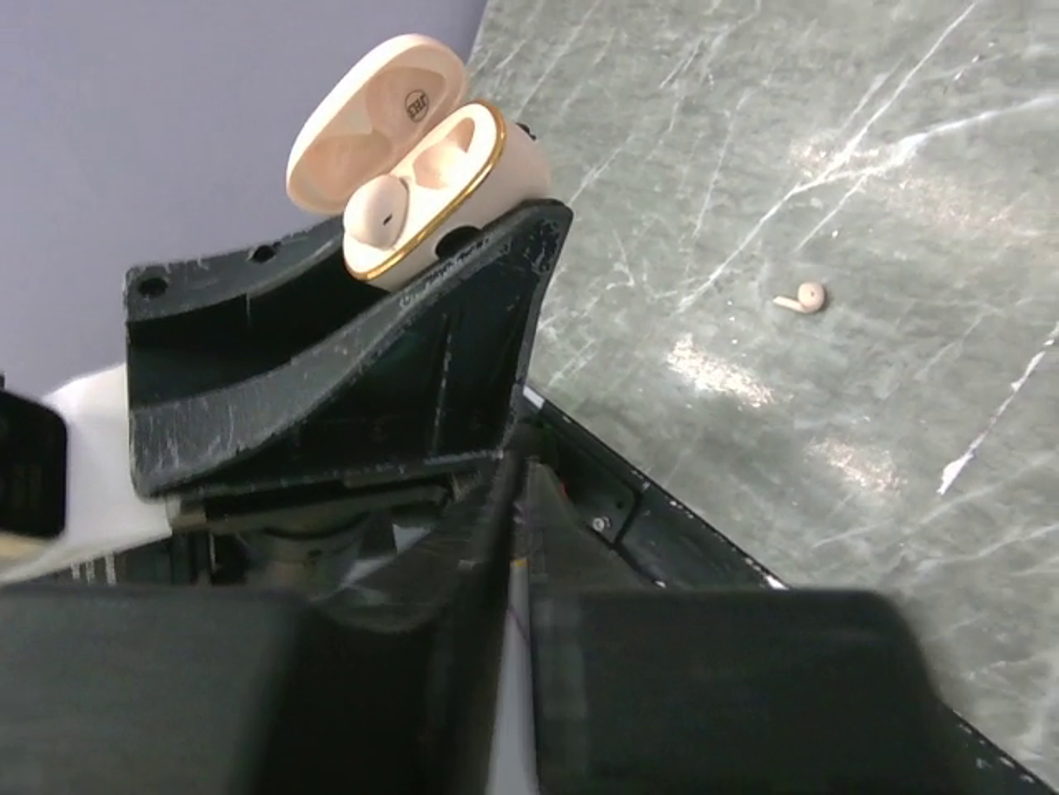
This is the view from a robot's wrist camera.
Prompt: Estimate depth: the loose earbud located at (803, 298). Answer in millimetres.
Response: 397 mm

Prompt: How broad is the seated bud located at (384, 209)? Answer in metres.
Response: 0.013 m

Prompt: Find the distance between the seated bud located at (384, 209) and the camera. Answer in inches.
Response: 6.1 in

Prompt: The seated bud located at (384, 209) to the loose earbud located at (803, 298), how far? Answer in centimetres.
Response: 31.3 cm

